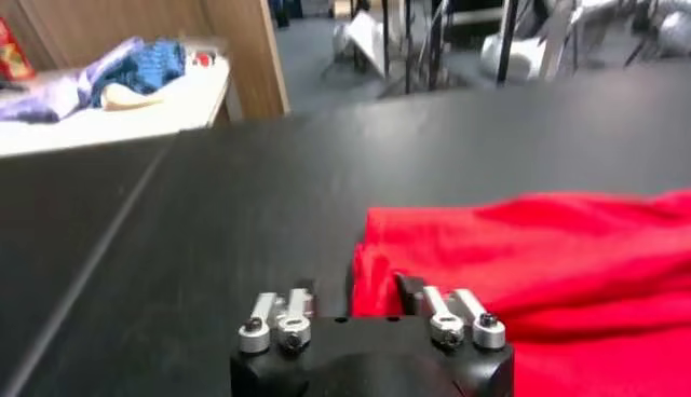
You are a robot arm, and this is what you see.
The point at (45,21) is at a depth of 103.0 cm.
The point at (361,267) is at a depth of 27.6 cm.
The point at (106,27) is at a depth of 109.3 cm.
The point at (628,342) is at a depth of 24.4 cm.
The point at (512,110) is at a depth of 52.0 cm.
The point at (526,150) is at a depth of 43.2 cm.
